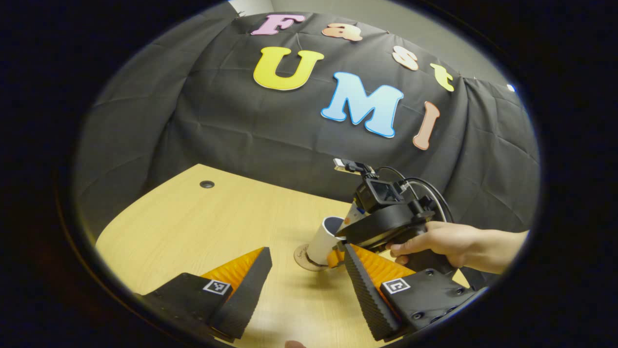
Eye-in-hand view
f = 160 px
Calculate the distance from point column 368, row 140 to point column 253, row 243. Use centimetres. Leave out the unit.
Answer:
78.5
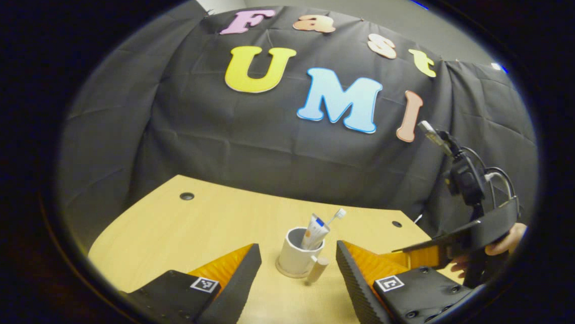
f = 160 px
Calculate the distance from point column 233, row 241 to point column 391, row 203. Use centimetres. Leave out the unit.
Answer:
96.7
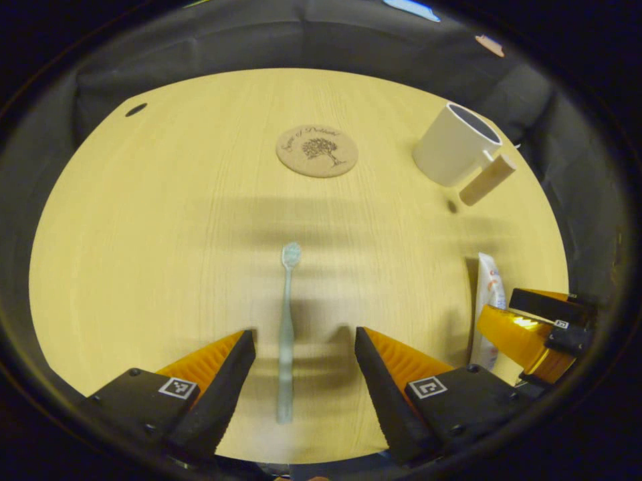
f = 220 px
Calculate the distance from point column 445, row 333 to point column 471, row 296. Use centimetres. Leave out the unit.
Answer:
5.9
